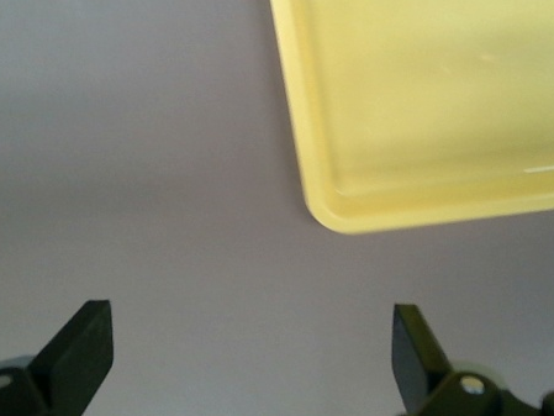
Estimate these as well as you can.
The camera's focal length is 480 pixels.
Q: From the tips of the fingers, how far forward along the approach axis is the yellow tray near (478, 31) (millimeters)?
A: About 240 mm, forward only.
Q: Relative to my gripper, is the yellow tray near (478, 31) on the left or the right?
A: Right for the yellow tray near (478, 31).
